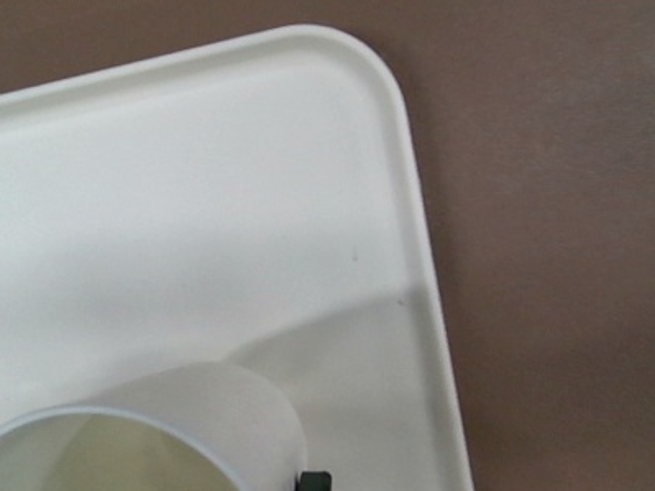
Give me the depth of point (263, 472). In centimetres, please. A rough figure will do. approx. 14 centimetres
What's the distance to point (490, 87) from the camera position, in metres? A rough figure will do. approx. 0.21 metres
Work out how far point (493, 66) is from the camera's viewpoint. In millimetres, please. approx. 210 millimetres
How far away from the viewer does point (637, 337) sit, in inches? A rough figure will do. approx. 8 inches
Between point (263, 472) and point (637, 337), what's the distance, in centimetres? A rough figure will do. approx. 14 centimetres
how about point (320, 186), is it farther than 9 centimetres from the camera yes
